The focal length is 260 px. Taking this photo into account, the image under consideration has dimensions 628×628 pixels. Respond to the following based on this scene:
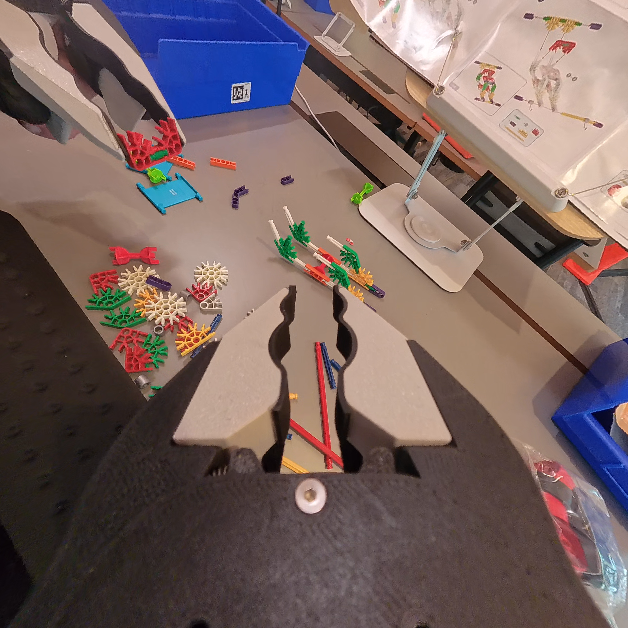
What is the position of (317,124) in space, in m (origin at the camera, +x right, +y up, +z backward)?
(0.008, 0.405, -0.562)

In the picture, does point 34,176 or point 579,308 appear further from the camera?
point 579,308

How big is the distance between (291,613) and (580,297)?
3.430 m

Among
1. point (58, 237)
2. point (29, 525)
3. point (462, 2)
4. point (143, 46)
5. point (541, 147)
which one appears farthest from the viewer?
point (143, 46)

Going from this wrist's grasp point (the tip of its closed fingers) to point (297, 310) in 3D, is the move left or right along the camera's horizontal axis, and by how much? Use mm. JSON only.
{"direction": "left", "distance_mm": 22}

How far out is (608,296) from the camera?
8.427 ft

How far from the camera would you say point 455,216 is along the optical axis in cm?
54.7

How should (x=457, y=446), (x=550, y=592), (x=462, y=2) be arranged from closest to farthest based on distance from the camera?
(x=550, y=592)
(x=457, y=446)
(x=462, y=2)

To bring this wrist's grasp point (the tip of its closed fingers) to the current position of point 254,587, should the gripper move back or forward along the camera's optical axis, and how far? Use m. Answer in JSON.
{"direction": "back", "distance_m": 0.113}

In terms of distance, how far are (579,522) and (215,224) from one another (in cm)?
51.4

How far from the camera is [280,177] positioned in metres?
0.441

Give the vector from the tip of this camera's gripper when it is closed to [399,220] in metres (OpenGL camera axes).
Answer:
(0.152, 0.152, -0.321)

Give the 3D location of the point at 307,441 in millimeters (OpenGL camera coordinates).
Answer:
(-7, -127, -262)

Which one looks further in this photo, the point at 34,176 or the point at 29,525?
the point at 34,176

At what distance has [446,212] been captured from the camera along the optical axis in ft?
1.781

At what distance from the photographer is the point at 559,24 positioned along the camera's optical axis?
0.299 meters

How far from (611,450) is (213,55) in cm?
73.2

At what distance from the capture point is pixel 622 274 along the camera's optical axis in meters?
2.813

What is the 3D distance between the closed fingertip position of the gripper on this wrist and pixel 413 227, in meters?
0.382

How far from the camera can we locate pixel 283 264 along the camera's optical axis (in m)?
0.357

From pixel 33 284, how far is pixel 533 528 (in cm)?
35.7

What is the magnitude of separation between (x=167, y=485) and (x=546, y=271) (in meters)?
3.230

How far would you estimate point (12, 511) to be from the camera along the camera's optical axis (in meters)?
0.171

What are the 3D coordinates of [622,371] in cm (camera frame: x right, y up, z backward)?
(42.0, -7.8, -35.9)

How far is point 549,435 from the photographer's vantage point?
1.156ft

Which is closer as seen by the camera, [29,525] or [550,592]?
[550,592]

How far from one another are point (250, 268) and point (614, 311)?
11.777ft
